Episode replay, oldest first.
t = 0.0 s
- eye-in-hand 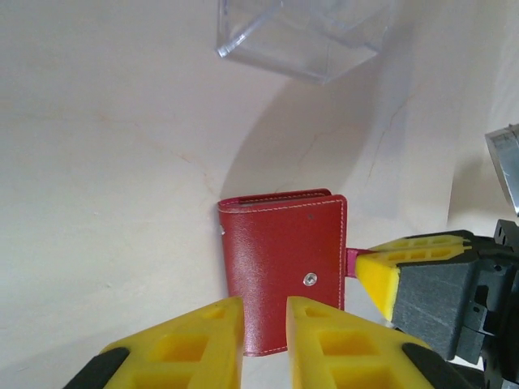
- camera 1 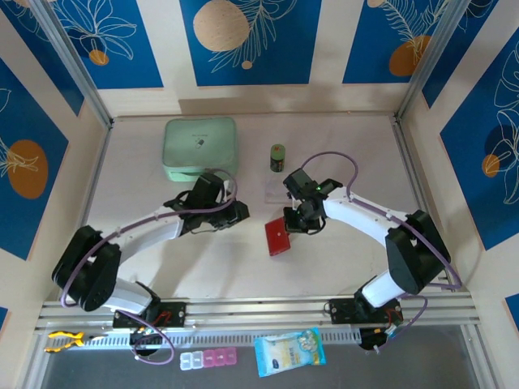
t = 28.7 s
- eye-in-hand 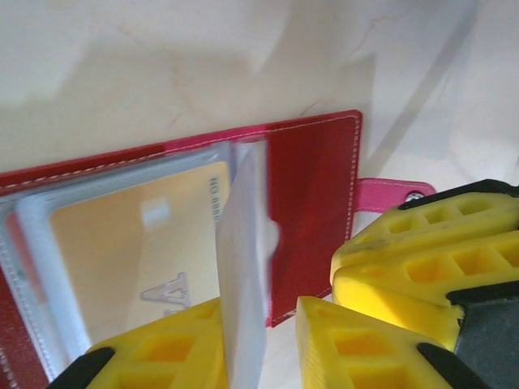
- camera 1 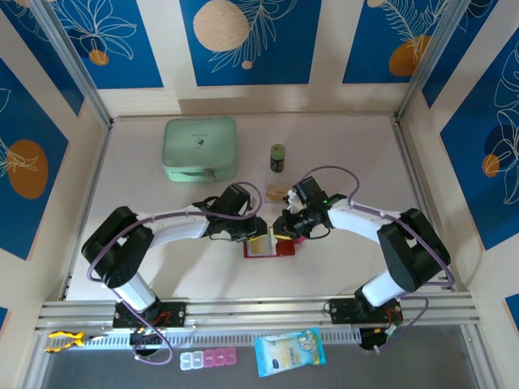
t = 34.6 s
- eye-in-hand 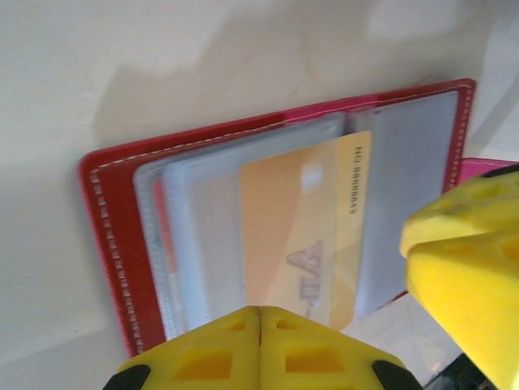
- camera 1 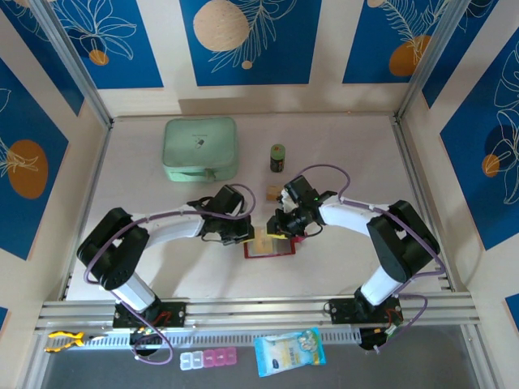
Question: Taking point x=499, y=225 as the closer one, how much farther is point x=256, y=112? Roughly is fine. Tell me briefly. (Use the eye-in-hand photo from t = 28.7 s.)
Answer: Point x=256, y=112 is 23 mm farther back.

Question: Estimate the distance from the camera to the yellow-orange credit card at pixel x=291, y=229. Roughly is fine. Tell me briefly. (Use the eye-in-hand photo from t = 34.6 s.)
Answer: Looks like 113 mm.

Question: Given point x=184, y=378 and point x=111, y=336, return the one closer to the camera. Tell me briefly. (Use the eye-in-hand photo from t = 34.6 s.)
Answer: Point x=184, y=378 is in front.

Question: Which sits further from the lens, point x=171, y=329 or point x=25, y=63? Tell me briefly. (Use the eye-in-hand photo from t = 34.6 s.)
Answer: Point x=171, y=329, I'd say.

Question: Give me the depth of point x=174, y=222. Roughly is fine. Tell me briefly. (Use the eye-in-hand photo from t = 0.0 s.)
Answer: Somewhere near 173 mm.

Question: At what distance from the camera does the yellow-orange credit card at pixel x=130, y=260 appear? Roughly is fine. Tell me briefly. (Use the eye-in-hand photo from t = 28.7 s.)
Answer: It's about 94 mm away.

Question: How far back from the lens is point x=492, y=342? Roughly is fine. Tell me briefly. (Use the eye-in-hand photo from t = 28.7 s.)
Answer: 76 mm.

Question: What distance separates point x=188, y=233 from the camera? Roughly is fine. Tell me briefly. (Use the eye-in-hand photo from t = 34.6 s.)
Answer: Roughly 91 mm.

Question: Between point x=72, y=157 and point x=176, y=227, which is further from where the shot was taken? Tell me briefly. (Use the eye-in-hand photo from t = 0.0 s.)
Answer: Farther: point x=176, y=227

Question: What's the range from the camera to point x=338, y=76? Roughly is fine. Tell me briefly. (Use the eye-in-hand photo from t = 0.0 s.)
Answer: Roughly 261 mm.

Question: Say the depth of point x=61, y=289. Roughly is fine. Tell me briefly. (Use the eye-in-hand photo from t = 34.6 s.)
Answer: Depth: 88 mm.

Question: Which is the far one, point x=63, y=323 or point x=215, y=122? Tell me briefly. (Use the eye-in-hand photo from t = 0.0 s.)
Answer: I think point x=215, y=122.

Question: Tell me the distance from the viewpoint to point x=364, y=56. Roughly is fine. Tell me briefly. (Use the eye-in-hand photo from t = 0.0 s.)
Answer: Looks like 284 mm.

